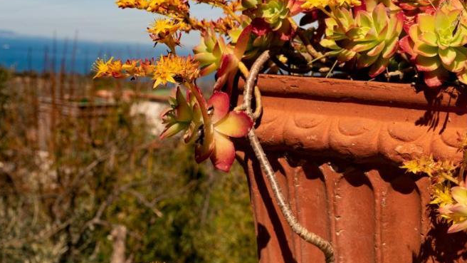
<question>Where along the depth axis is the red-tipped succulent rosette at (221, 132), counting from the camera? In inches, please. A rough figure will do.</question>
<answer>23in</answer>
